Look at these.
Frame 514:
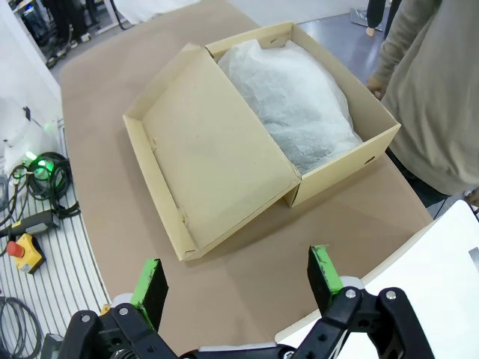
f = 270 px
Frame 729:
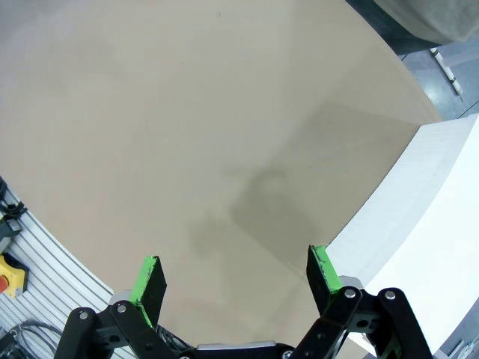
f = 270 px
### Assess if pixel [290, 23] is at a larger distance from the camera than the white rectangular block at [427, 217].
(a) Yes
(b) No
(a)

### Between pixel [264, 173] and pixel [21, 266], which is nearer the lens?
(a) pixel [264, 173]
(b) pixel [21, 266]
(a)

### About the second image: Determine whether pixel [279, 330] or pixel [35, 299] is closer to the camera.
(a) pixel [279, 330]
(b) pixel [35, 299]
(a)

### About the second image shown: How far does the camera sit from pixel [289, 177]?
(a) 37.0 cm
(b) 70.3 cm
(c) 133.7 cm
(a)

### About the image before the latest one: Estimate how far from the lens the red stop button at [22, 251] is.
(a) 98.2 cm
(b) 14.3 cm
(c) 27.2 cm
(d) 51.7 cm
(d)

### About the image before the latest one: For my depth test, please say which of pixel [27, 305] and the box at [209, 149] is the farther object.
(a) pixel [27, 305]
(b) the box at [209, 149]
(a)

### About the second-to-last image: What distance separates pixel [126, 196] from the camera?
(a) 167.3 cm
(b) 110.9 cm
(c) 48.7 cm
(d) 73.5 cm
(c)

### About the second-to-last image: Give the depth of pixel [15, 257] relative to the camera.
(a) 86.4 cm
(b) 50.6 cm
(b)

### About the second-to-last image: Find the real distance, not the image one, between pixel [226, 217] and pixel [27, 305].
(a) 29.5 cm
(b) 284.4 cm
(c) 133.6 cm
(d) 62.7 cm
(d)

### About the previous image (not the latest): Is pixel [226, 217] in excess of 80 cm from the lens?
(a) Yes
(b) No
(b)

